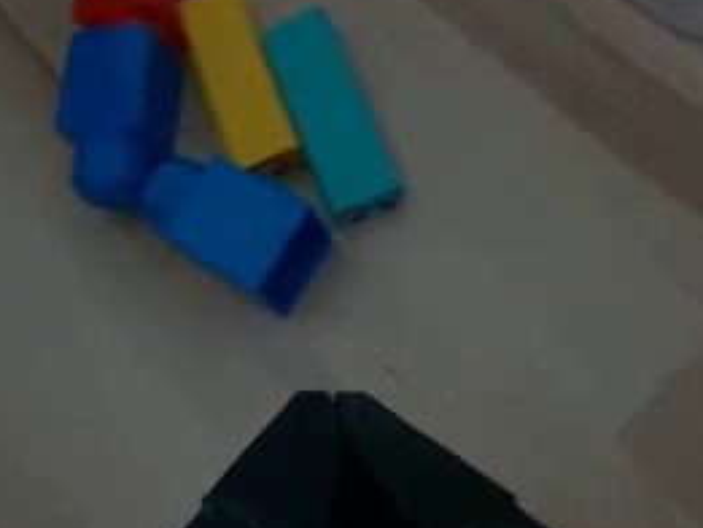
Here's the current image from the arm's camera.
### Distance of the blue block at (327,98) from the lens?
29.0 cm

### Planning a pinch grasp on the blue block at (327,98): how wide is it?
2.5 cm

### What's the distance to the small yellow block at (249,109) from the camera position?
29.7 cm

